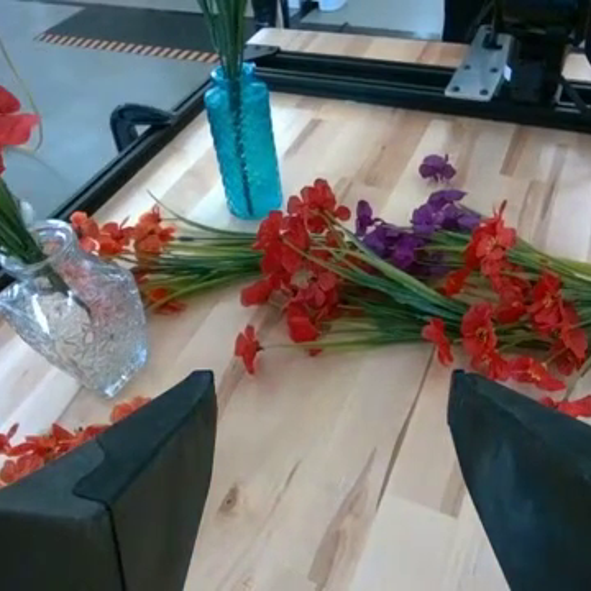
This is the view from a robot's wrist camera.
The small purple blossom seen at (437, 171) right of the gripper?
yes
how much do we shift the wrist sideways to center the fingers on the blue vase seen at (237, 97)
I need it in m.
left by 0.052 metres
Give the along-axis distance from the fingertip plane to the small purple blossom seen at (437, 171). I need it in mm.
429 millimetres
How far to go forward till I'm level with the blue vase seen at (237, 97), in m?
0.364 metres
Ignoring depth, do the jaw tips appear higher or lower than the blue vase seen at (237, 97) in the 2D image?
lower
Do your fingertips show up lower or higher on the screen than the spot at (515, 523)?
higher
